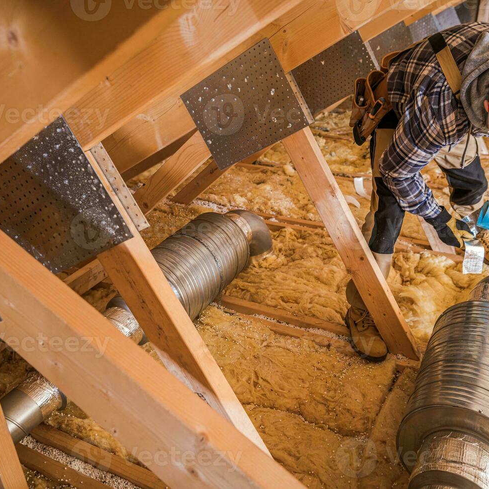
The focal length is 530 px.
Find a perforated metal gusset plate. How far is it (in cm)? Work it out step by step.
Position in the image: (51, 201)
Edge pixels: (4, 161), (107, 248)
Size in the image = sqrt((107 - 4)^2 + (248 - 161)^2) = 135 px
Real size ≈ 26.9 cm
Distance from the camera = focal length * real size / size in the image = 530 * 26.9 / 135 = 105.6 cm
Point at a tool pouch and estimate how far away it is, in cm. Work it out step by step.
Position in the image: (369, 104)
Edge pixels: (358, 144), (378, 70)
Size in the image = sqrt((378 - 358)^2 + (144 - 70)^2) = 77 px
Real size ≈ 23.5 cm
Distance from the camera = focal length * real size / size in the image = 530 * 23.5 / 77 = 161.8 cm
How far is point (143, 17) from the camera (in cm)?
61.7
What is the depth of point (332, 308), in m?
1.93
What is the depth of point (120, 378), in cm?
80.3
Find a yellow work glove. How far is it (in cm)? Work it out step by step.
Position in the image: (450, 229)
Edge pixels: (431, 217), (468, 240)
Size in the image = sqrt((468 - 431)^2 + (240 - 217)^2) = 44 px
Real size ≈ 12.8 cm
Distance from the camera = focal length * real size / size in the image = 530 * 12.8 / 44 = 154.2 cm
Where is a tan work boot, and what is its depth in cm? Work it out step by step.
Position in the image: (365, 335)
Edge pixels: (350, 306), (379, 361)
Size in the image = sqrt((379 - 350)^2 + (361 - 306)^2) = 62 px
Real size ≈ 20.4 cm
Distance from the camera = focal length * real size / size in the image = 530 * 20.4 / 62 = 174.4 cm
